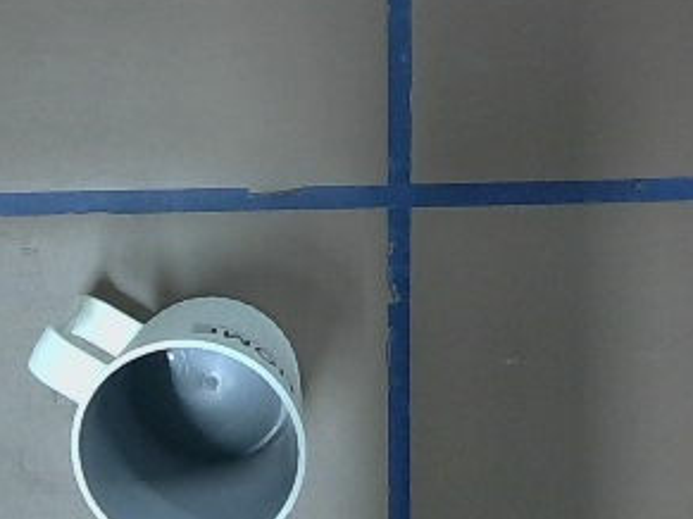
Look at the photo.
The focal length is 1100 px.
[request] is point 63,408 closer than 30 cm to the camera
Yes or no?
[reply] no
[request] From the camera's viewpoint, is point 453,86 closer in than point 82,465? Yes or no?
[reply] no
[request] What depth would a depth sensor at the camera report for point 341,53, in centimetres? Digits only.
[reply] 46.0
